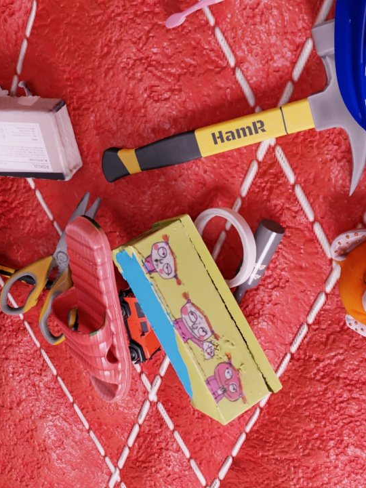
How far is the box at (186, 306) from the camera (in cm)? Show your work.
Edges: (148, 230), (248, 410)
Physical size ≈ 23.2 cm
Size in pixels = sqrt((248 - 148)^2 + (410 - 230)^2) = 206 px
Focal length ≈ 620 px
Depth = focal length * physical size / size in pixels = 620 * 23.2 / 206 = 69.8 cm
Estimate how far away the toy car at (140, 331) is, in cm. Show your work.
Edges: (128, 288), (142, 362)
Physical size ≈ 9.4 cm
Size in pixels = sqrt((142 - 128)^2 + (362 - 288)^2) = 75 px
Depth = focal length * physical size / size in pixels = 620 * 9.4 / 75 = 77.7 cm
